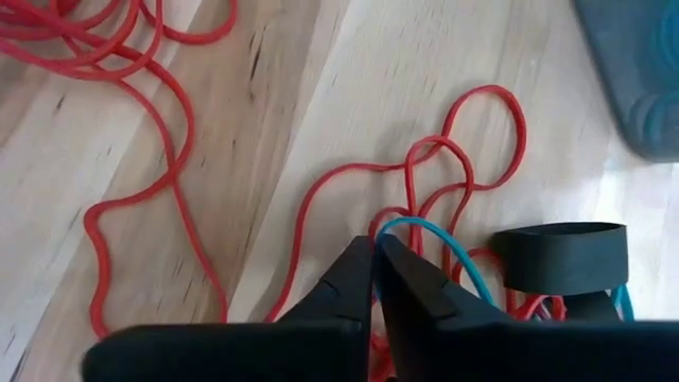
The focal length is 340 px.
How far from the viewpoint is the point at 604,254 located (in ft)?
0.36

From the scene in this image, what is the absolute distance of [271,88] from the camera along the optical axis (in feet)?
0.37

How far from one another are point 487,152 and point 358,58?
63mm

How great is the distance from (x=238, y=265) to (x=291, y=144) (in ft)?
0.14

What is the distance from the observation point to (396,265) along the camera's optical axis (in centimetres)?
8.1

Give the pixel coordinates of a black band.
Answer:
(558, 258)

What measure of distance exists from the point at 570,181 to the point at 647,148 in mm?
45

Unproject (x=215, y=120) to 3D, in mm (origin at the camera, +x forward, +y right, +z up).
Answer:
(107, -41, 23)

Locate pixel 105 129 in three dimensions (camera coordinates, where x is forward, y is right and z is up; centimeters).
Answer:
(9.7, -6.8, 1.8)

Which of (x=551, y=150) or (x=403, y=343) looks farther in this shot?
(x=551, y=150)

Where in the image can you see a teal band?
(464,257)

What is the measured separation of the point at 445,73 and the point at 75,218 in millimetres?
131

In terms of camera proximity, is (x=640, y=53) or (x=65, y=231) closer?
(x=65, y=231)

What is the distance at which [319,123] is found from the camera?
117mm

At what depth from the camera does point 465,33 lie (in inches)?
5.51

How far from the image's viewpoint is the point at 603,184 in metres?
0.15

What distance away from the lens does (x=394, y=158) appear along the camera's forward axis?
124 millimetres

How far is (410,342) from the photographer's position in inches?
2.78

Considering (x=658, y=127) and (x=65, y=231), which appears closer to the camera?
(x=65, y=231)
